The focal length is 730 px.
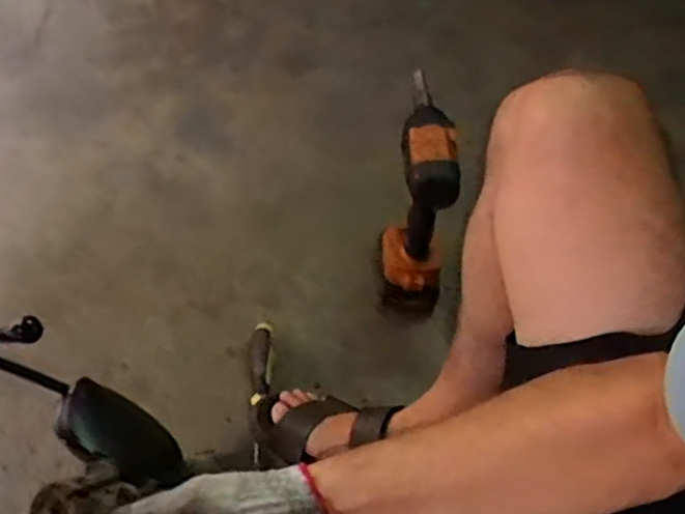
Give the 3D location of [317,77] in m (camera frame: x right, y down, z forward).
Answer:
(-0.048, -0.348, 1.412)

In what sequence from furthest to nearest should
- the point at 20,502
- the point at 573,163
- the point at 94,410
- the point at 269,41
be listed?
the point at 269,41
the point at 20,502
the point at 94,410
the point at 573,163

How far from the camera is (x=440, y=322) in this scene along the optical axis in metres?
0.989

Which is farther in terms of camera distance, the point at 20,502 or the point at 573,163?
the point at 20,502

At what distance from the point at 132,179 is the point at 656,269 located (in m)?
0.886

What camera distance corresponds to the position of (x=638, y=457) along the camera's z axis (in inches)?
17.05

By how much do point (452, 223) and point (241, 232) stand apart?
1.069 ft

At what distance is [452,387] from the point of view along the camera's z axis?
68.6cm

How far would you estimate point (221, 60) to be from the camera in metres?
1.465

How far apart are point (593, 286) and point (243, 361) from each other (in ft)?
1.755

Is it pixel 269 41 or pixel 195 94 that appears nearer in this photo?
pixel 195 94

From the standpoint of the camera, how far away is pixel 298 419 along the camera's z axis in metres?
0.826

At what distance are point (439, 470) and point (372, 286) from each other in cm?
60.6

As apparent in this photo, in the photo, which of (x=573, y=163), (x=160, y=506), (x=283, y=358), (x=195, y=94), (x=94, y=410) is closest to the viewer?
(x=160, y=506)

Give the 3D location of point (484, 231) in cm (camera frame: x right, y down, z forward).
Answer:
(11.3, -2.0, 58.0)

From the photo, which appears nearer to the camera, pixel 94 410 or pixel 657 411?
pixel 657 411

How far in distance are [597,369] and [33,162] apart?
40.27 inches

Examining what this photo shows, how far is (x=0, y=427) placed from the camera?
2.855 feet

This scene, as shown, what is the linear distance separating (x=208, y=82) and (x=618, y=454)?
116.0cm

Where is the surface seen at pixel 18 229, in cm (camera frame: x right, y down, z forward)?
(-48.6, -4.1, 109.3)

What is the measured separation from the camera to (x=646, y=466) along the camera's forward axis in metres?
0.434

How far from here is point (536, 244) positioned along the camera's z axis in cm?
50.2

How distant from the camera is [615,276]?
495mm
